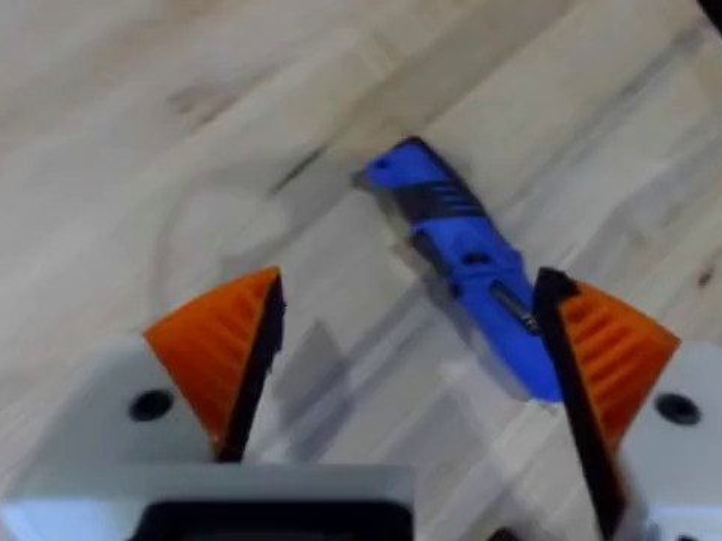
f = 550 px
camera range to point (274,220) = 35.6 centimeters
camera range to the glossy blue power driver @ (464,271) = 34.1 centimeters
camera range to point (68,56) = 34.0 centimeters
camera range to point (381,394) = 36.4 centimeters
